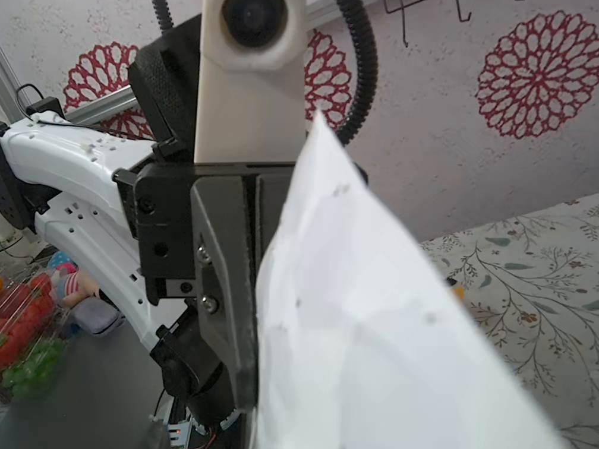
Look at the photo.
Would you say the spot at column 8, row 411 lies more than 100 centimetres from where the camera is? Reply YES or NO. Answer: NO.
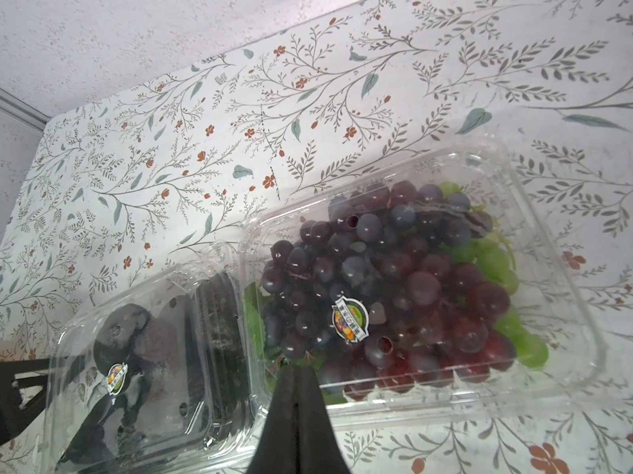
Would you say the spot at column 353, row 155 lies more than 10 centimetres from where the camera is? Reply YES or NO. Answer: YES.
